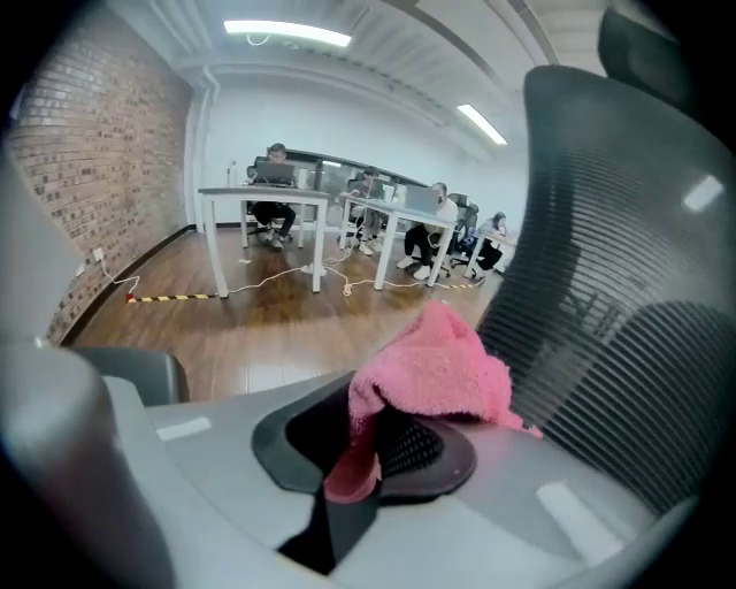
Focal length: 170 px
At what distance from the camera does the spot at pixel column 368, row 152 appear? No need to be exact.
Approximately 266 centimetres.
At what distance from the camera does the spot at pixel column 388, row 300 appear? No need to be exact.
Approximately 151 centimetres.
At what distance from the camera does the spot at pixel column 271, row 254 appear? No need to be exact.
Approximately 180 centimetres.
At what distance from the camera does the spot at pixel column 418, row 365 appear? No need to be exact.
Approximately 8 centimetres.
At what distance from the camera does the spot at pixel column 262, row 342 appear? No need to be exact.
Approximately 86 centimetres.
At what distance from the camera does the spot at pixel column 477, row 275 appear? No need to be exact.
Approximately 255 centimetres.
